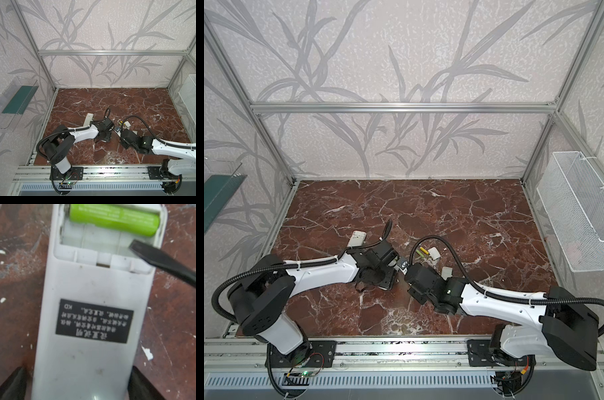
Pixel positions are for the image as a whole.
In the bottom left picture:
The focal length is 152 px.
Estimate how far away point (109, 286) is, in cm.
7.2
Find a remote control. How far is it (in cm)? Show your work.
Position in the image: (95, 295)
Opposite edges: (42, 301), (145, 312)
Apparent span = sqrt((145 - 42)^2 + (312 - 301)^2) = 104 px
True span: about 5.2 cm
Depth = focal length * true span / apparent span = 152 * 5.2 / 104 = 7.6 cm
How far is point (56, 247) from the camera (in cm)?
6.9
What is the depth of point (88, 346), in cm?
7.7
